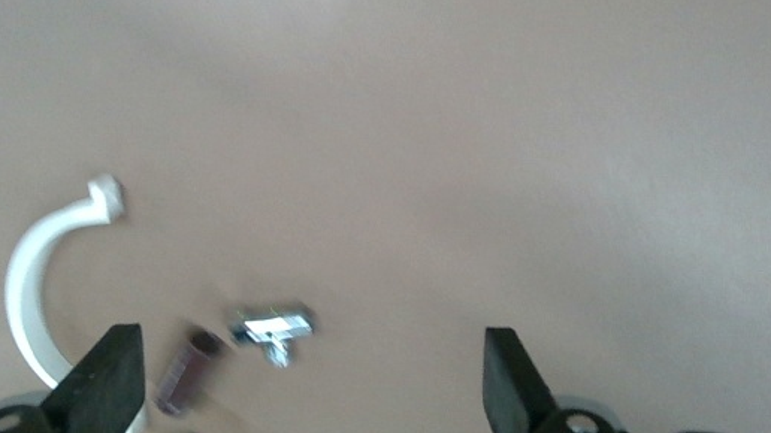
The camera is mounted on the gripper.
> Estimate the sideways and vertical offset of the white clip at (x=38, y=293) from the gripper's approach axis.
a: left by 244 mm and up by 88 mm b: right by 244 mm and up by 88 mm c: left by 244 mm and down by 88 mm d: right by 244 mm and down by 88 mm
c
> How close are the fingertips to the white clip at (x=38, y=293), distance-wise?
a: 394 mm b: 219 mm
a
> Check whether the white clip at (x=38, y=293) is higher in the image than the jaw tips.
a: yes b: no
a
